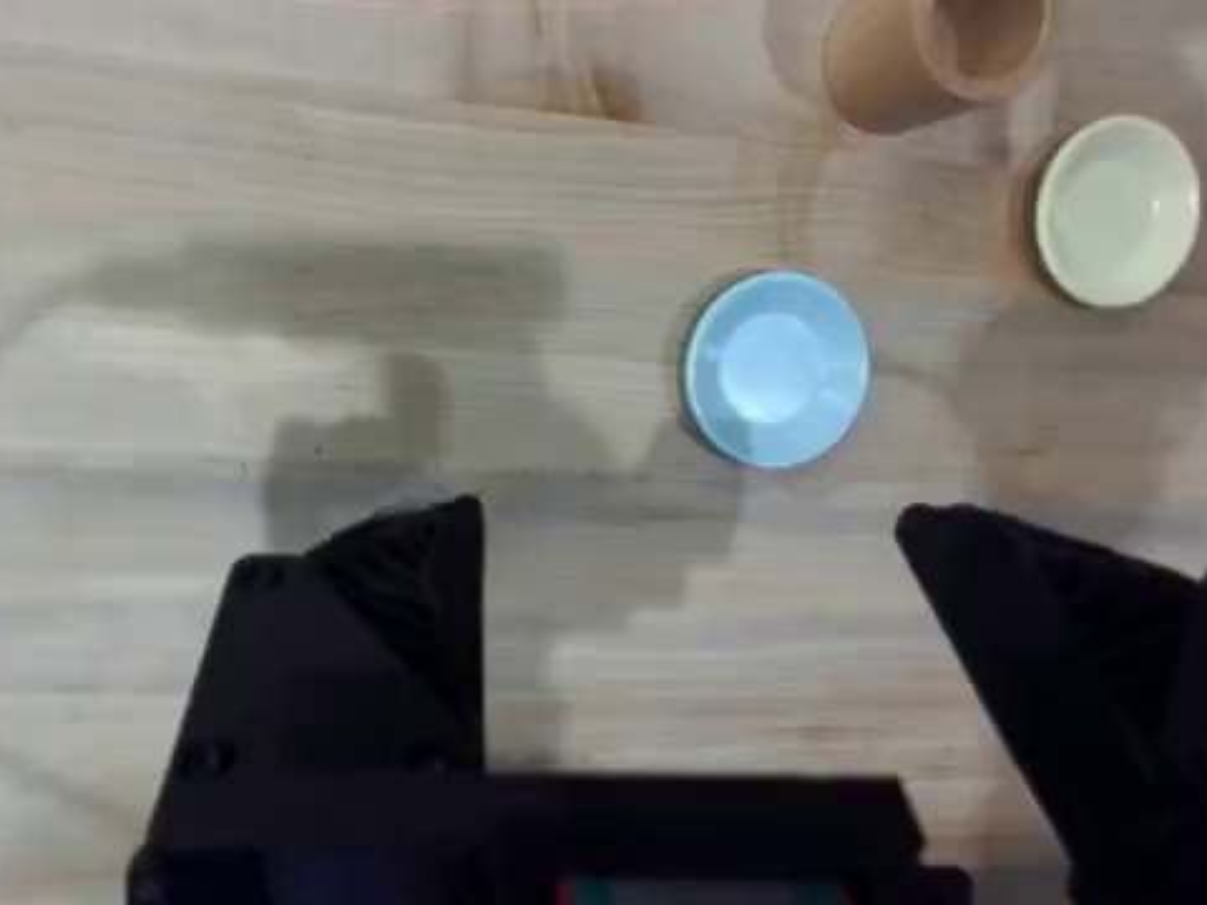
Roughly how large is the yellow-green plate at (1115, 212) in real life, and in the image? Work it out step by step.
True span: about 7.9 cm
Edge pixels: (1112, 116), (1112, 307)
Span in the image = 307 - 116 = 191 px
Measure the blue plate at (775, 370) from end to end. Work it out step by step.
True span: about 7.9 cm
Edge pixels: (773, 272), (773, 468)
Span in the image = 468 - 272 = 196 px
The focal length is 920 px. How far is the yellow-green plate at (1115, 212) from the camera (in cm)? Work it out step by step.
Depth = focal length * true span / span in the image = 920 * 7.9 / 191 = 38.1 cm
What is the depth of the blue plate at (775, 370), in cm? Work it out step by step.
Depth = focal length * true span / span in the image = 920 * 7.9 / 196 = 37.1 cm
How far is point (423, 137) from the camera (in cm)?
34.1
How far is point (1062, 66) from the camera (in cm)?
38.5
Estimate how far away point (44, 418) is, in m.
0.33
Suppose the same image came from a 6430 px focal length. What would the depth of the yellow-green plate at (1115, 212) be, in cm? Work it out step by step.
Depth = focal length * true span / span in the image = 6430 * 7.9 / 191 = 266.0 cm
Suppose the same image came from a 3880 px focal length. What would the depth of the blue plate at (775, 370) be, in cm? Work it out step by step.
Depth = focal length * true span / span in the image = 3880 * 7.9 / 196 = 156.4 cm
